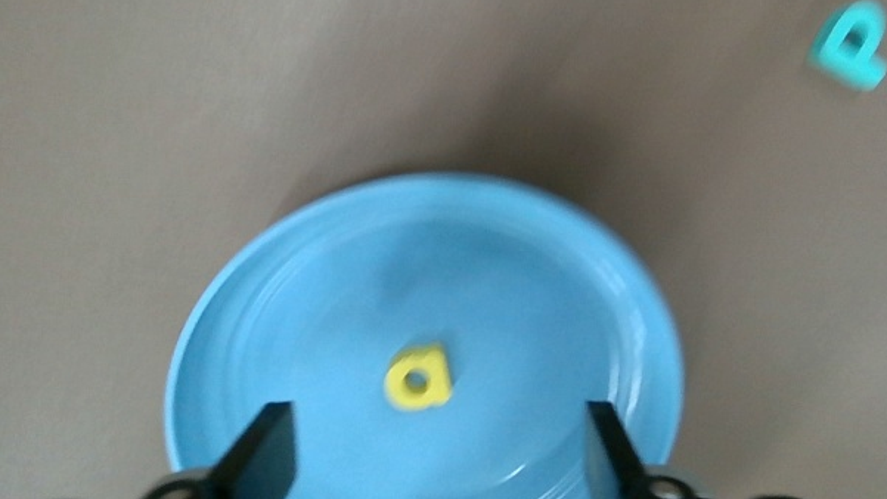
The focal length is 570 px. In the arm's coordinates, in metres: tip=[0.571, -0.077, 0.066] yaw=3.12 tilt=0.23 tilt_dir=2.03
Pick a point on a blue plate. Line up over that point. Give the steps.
Blue plate: pixel (549, 319)
Where the gripper would land: (432, 314)
Offset right in the picture ≈ 0.047 m
Offset up in the picture ≈ -0.005 m
Picture right, in the arm's axes = (cos(yaw), sin(yaw)) = (cos(3.12), sin(3.12)) = (-1.000, 0.022)
Picture up, in the arm's axes = (-sin(yaw), cos(yaw)) = (-0.022, -1.000)
Move = offset right × picture right + offset up × picture up = 0.047 × (-1.000, 0.022) + (-0.005) × (-0.022, -1.000) = (-0.047, 0.006) m
Goal = tip + move = (0.571, -0.077) + (-0.047, 0.006) = (0.524, -0.071) m
Length of the move = √((-0.047)² + 0.006²) = 0.047 m
Lined up already (within 0.02 m)? 0.047 ≥ 0.02, so no
